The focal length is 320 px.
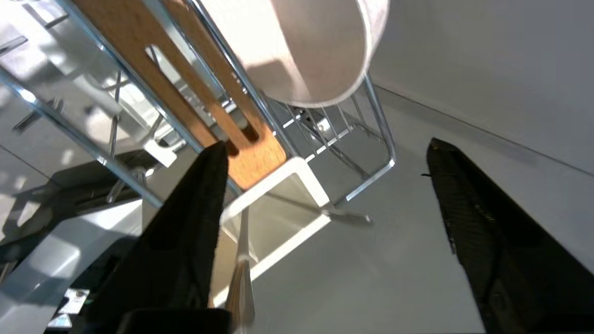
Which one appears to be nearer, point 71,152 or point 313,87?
point 313,87

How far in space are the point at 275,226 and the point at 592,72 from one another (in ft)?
0.824

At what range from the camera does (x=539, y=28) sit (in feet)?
0.692

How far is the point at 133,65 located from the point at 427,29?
0.852ft

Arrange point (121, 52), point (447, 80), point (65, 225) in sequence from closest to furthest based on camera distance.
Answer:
1. point (121, 52)
2. point (447, 80)
3. point (65, 225)

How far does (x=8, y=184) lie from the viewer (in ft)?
2.272

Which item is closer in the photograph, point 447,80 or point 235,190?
point 235,190

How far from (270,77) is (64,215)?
1.688 feet

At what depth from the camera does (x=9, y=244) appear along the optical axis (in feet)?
1.761

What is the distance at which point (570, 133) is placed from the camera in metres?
0.245

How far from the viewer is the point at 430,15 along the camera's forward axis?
11.33 inches

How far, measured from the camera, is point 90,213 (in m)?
0.543

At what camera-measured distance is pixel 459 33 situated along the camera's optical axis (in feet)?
0.896

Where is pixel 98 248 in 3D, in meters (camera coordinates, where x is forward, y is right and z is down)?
(0.563, -0.345, 0.142)

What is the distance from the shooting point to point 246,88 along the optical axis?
204 mm

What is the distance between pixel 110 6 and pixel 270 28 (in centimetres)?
10.0

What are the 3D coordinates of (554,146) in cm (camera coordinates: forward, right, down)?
(26.7, 21.8, -1.7)

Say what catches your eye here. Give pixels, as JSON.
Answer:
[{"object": "bowl", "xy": [304, 42]}]
